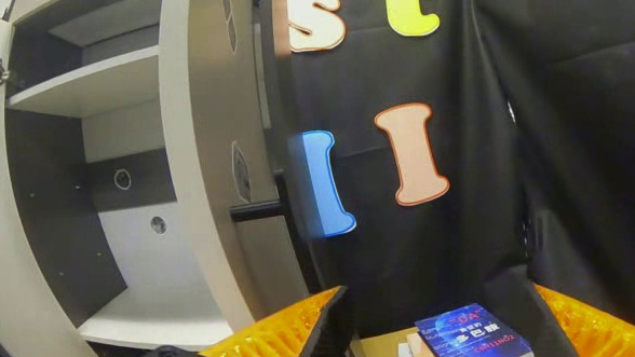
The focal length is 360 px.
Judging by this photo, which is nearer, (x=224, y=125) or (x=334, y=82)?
(x=224, y=125)

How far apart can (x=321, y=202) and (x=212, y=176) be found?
70.3 centimetres

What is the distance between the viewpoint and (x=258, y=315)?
16.4 cm

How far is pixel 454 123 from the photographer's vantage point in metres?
0.921

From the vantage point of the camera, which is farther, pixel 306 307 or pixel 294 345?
pixel 306 307

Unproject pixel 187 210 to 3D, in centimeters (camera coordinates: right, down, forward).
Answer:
(-5.9, 1.7, 14.8)

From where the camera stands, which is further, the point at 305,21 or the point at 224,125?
the point at 305,21

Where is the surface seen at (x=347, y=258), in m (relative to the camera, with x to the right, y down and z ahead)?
(0.071, 0.245, 0.919)

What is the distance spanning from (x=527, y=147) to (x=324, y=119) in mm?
580

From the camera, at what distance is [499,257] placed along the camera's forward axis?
2.996 feet

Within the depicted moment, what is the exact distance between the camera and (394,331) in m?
0.951

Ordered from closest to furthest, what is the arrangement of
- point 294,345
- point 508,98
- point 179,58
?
1. point 294,345
2. point 179,58
3. point 508,98

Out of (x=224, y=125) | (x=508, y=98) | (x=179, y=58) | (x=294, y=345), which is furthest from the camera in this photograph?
(x=508, y=98)

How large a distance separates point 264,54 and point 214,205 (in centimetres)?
24.7

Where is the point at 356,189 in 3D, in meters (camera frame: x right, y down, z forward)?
(0.103, 0.032, 0.909)

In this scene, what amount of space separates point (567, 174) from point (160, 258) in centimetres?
96.5

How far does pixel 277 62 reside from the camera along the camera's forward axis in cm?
35.6

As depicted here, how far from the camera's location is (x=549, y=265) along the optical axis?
807 mm

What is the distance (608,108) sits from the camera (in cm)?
49.5

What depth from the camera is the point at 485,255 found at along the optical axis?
0.929m

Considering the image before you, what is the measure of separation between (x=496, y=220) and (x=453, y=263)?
0.198m

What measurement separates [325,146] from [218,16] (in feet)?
2.228

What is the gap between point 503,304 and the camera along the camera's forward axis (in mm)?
910
